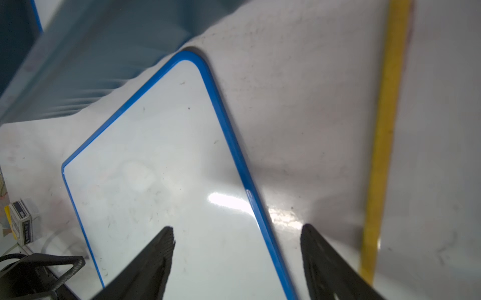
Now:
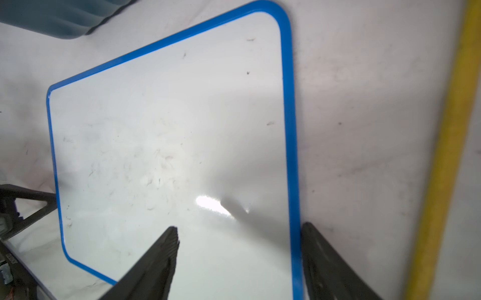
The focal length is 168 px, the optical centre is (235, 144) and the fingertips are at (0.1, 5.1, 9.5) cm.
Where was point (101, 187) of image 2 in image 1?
[119, 234]
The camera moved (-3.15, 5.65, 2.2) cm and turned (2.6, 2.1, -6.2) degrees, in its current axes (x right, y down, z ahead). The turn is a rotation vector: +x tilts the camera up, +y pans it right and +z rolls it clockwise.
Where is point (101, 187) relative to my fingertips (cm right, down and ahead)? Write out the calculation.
In image 1: (119, 234)
Lens distortion: small, but non-square pixels can throw off triangulation
Depth by eye ≈ 18.2 cm
Right of the camera ≈ -14.5 cm
Down from the camera ≈ 4.4 cm
From the fingertips = (right, down, depth) - fingertips = (-14.5, 4.4, 18.2) - (0.1, 5.1, 9.5) = (-14.6, -0.7, 8.7) cm
Would the fingertips close on that exact spot? no
